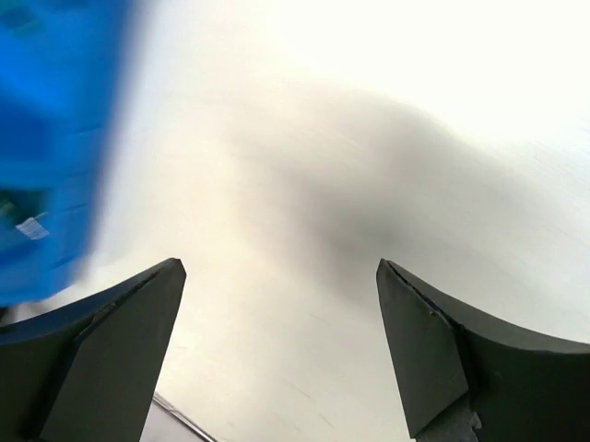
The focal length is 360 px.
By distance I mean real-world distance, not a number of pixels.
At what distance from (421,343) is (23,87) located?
43.0cm

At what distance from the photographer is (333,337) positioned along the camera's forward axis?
0.35 m

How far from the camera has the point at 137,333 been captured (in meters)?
0.11

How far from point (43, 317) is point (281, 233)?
0.813ft

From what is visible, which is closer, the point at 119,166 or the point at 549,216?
the point at 549,216

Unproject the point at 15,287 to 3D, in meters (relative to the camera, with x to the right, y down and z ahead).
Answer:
(-0.298, 0.065, 0.380)

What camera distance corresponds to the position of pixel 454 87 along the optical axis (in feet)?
0.80

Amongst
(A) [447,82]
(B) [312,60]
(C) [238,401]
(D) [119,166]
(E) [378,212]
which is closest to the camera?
(A) [447,82]

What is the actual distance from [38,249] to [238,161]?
233mm

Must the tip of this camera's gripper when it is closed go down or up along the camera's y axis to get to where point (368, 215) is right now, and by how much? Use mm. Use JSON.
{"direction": "up", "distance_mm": 26}

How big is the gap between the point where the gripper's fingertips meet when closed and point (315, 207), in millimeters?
163

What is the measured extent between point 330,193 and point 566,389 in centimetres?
25.4

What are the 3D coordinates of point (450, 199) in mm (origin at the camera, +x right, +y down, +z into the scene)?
(116, -20, 270)

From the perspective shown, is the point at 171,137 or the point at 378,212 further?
the point at 171,137

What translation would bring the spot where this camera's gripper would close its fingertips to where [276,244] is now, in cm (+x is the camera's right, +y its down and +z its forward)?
(-1.1, 0.0, 18.3)

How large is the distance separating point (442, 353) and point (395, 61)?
0.734 ft

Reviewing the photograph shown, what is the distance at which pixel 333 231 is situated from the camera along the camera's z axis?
31.0 cm

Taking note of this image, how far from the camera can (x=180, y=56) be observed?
30.2 centimetres

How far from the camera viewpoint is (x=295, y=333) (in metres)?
0.36

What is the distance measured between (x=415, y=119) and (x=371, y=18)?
0.07 meters

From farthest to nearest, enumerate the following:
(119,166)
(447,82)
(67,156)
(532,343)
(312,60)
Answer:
(119,166)
(67,156)
(312,60)
(447,82)
(532,343)

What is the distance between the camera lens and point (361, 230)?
0.30 meters

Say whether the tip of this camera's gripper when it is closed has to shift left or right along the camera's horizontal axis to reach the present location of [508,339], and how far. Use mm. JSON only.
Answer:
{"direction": "right", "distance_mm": 48}

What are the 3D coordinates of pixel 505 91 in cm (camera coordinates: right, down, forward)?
(13.9, -8.9, 23.6)

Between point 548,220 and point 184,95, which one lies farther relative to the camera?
point 184,95

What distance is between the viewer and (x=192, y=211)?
13.82 inches

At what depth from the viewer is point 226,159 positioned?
0.32 m
